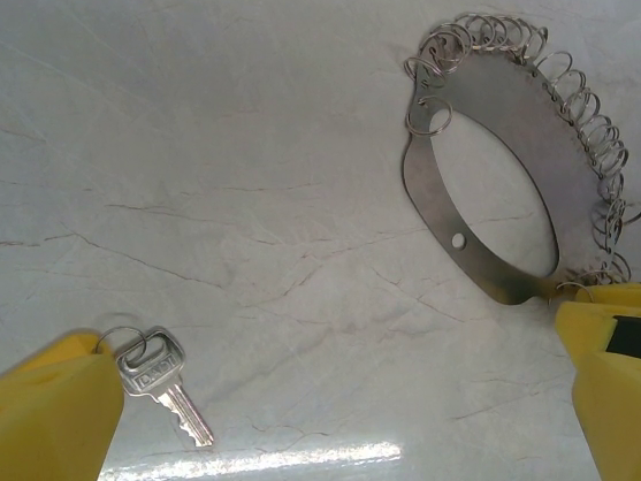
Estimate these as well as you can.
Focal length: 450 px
Does reaching the small silver key at (x=157, y=368) mean moving the hand left or right? Answer in a sentence.
Compared with the jaws, the small silver key at (x=157, y=368) is off to the left.

Tell me the distance between the camera and the small silver key at (x=157, y=368). I need it in mm. Answer in a sentence.
The photo places the small silver key at (x=157, y=368) at a depth of 178 millimeters.

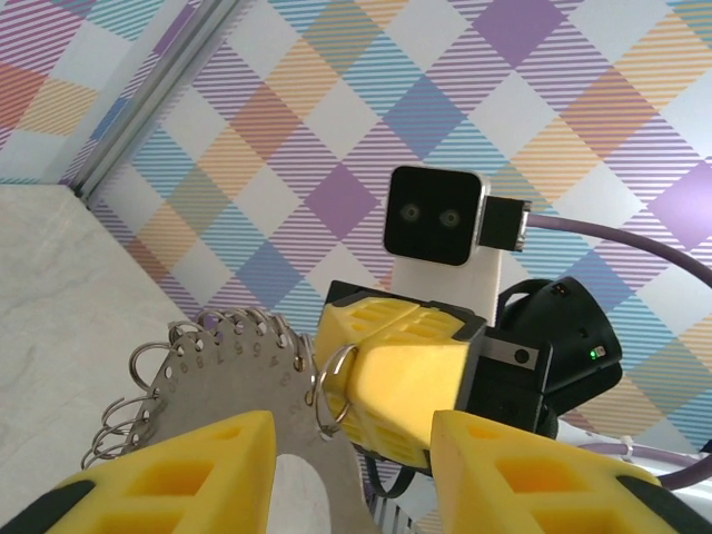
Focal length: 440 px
Does reaching the strip at (x=238, y=377) mean moving the hand left or right? Answer in a sentence.
Compared with the jaws, the strip at (x=238, y=377) is off to the left.

Tell me the distance between the camera and the strip at (x=238, y=377). I need it in mm. Answer in a sentence.
The photo places the strip at (x=238, y=377) at a depth of 128 millimeters.

